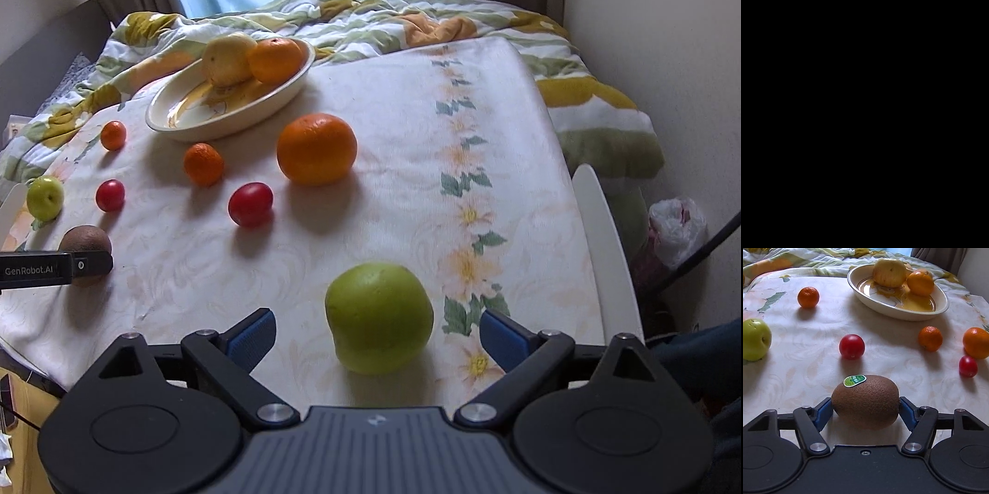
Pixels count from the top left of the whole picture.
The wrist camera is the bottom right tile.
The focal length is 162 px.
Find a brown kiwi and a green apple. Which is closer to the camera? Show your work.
Brown kiwi: at (865, 402), depth ≈ 12.2 cm
Green apple: at (752, 339), depth ≈ 15.1 cm
Comparison: 12.2 < 15.1
Closer to the camera: brown kiwi
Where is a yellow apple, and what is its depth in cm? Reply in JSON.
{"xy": [889, 272], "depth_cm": 26.8}
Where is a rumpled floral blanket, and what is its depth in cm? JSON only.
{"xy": [779, 260], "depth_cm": 63.8}
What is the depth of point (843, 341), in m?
0.185
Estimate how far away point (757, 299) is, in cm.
25.4
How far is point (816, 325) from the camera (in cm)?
22.6
